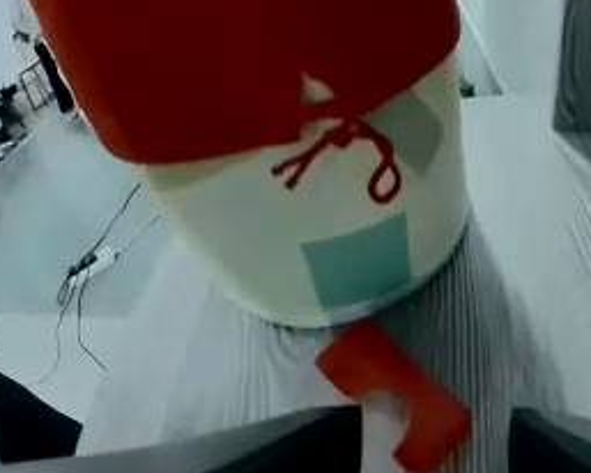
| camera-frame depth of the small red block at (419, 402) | 11.6 cm |
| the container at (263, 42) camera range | 9.0 cm |
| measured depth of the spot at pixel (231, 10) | 8.5 cm |
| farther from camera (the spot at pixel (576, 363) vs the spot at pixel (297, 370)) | The spot at pixel (297, 370) |
